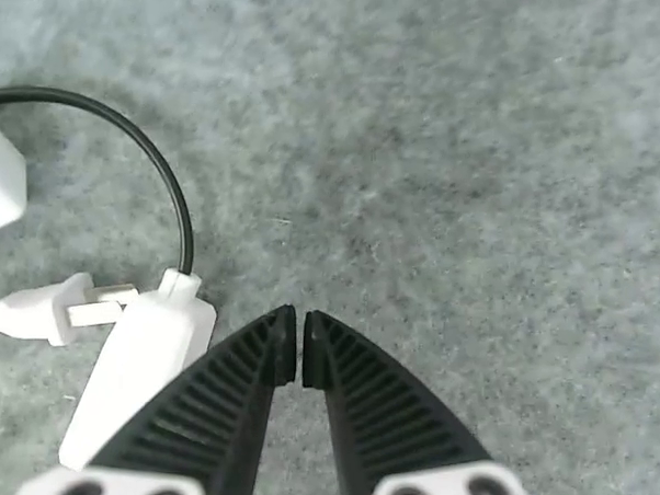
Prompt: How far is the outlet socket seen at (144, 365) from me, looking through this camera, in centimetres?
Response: 13.2cm

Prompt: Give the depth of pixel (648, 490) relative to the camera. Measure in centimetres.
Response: 16.2cm

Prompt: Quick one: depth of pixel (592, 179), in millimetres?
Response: 153mm

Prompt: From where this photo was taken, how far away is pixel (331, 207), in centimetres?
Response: 15.4cm

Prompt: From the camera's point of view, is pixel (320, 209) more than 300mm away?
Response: No

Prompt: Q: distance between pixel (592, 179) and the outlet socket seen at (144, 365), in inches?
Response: 5.6in

